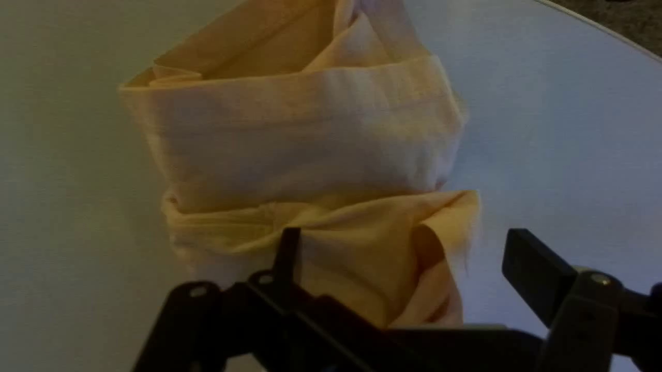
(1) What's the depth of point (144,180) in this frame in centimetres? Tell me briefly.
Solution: Looks like 20.7 centimeters.
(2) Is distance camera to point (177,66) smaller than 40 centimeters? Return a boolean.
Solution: True
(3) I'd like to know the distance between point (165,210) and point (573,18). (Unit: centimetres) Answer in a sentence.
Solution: It's about 22.8 centimeters.
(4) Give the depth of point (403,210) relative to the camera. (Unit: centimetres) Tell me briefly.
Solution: 18.0 centimeters.
